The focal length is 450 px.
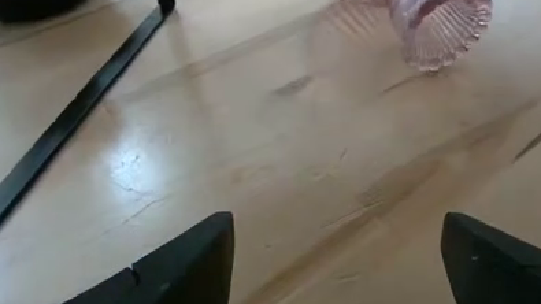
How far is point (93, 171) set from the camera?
6.45 inches

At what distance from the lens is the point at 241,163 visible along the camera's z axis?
6.18 inches

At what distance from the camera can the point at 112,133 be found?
179 millimetres

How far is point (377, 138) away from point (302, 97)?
3.8 centimetres

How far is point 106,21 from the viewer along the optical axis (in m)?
0.253

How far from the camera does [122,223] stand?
14.4 cm

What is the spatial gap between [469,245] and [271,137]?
0.089 metres

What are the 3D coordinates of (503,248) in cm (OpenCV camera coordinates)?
(4.4, 1.8, 8.1)

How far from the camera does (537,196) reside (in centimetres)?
12.9

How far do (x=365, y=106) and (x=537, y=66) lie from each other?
76 mm

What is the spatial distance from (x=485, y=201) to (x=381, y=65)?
0.081m

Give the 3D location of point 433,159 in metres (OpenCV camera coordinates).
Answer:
(0.055, 0.003, 0.146)

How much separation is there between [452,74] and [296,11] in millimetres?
94

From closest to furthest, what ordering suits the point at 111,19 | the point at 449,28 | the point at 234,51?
the point at 449,28
the point at 234,51
the point at 111,19

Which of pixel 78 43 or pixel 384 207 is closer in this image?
pixel 384 207

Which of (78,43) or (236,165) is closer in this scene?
(236,165)

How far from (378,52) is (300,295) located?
122mm

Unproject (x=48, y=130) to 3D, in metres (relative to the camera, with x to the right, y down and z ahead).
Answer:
(-0.090, -0.009, 0.185)

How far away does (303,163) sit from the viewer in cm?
15.3

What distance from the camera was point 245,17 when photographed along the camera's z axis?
0.236m

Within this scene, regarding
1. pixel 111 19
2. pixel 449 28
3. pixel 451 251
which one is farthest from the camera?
pixel 111 19

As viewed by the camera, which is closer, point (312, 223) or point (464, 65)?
point (312, 223)

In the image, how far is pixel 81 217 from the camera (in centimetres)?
14.9
